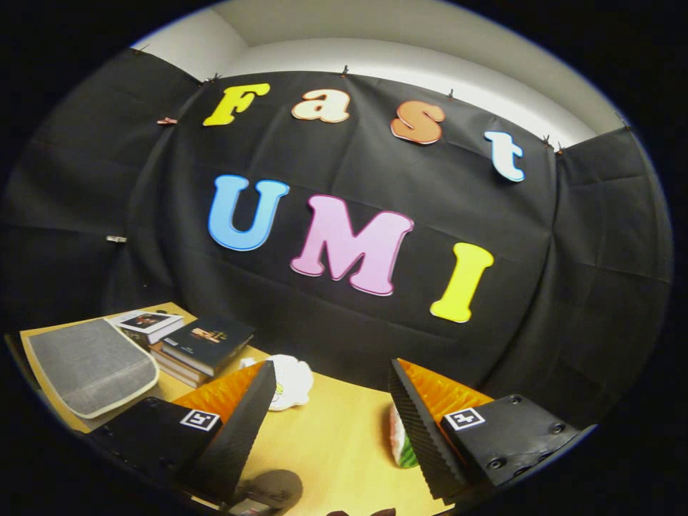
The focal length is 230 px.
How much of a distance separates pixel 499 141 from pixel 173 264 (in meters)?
1.511

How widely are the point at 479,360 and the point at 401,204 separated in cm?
76.2

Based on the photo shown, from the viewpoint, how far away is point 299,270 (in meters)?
0.798

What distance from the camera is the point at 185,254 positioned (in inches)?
31.88

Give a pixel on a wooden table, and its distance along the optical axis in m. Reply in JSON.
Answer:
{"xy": [339, 436], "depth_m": 0.380}

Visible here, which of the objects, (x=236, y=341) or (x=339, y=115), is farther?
(x=339, y=115)

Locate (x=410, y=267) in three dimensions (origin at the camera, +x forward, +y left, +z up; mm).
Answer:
(767, -223, -36)

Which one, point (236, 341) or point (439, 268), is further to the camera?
point (439, 268)

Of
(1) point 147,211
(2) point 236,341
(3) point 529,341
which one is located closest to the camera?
(2) point 236,341

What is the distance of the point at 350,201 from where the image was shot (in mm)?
777

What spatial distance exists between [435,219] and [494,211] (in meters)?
0.253

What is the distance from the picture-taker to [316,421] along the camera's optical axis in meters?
0.423

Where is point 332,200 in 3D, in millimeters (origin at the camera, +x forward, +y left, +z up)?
(781, 40, 227)

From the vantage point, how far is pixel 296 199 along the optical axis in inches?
31.15

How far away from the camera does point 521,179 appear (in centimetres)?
70.8

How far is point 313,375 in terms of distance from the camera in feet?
2.083

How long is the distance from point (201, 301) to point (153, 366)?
593 mm

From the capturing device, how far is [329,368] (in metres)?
0.785
